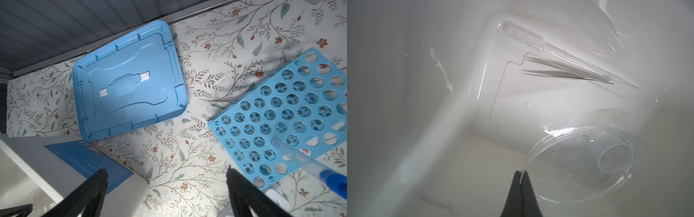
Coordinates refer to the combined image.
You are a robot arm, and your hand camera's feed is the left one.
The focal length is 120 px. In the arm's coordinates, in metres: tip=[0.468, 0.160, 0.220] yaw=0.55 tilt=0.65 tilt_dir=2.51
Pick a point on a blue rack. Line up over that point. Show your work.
Blue rack: pixel (281, 105)
Spot straight below the gripper: (190, 139)
Offset right in the image ≈ 0.156 m
Offset up in the image ≈ 0.063 m
Image right, in the arm's axes = (cos(yaw), sin(yaw)) = (cos(0.55), sin(0.55)) = (0.853, 0.523)
Image up, in the arm's axes = (-sin(yaw), cos(yaw)) = (-0.523, 0.853)
Move = offset right * image right + offset up * image up = 0.156 * (0.853, 0.523) + 0.063 * (-0.523, 0.853) = (0.100, 0.135) m
Goal = tip + move = (0.468, 0.160) + (0.100, 0.135) = (0.568, 0.295) m
Length of the move = sqrt(0.100^2 + 0.135^2) = 0.168 m
Lined up to begin with (within 0.02 m)? 0.168 >= 0.02, so no
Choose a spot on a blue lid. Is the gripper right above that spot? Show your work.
Blue lid: pixel (127, 84)
Spot straight below the gripper: (190, 139)
Offset right in the image ≈ -0.169 m
Offset up in the image ≈ 0.138 m
Image right, in the arm's axes = (cos(yaw), sin(yaw)) = (cos(0.55), sin(0.55)) = (0.853, 0.523)
Image up, in the arm's axes = (-sin(yaw), cos(yaw)) = (-0.523, 0.853)
Move = offset right * image right + offset up * image up = -0.169 * (0.853, 0.523) + 0.138 * (-0.523, 0.853) = (-0.216, 0.029) m
Goal = tip + move = (0.468, 0.160) + (-0.216, 0.029) = (0.252, 0.189) m
Length of the move = sqrt((-0.216)^2 + 0.029^2) = 0.218 m
Lined up (within 0.02 m)? 0.218 >= 0.02, so no
